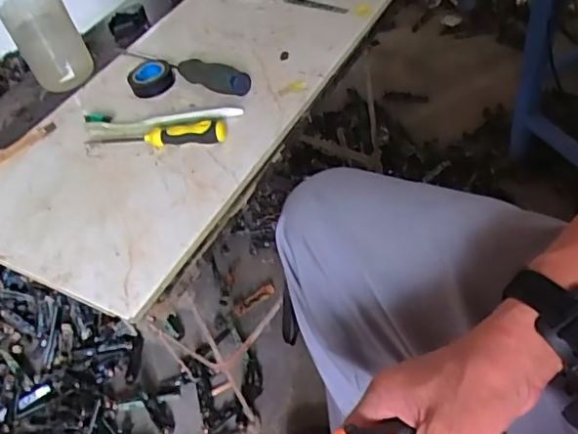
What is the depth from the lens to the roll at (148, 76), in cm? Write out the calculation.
Edge pixels: (127, 78), (174, 78)
Physical span across the line of sight ~ 5.7 cm
Span in pixels = 174 - 127 = 47 px
Focal length ~ 560 px
Depth = focal length * physical span / span in pixels = 560 * 5.7 / 47 = 67.9 cm
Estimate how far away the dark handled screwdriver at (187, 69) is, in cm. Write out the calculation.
Edge pixels: (120, 53), (251, 82)
Physical span across the line of sight ~ 15.4 cm
Span in pixels = sqrt((251 - 120)**2 + (82 - 53)**2) = 134 px
Depth = focal length * physical span / span in pixels = 560 * 15.4 / 134 = 64.4 cm
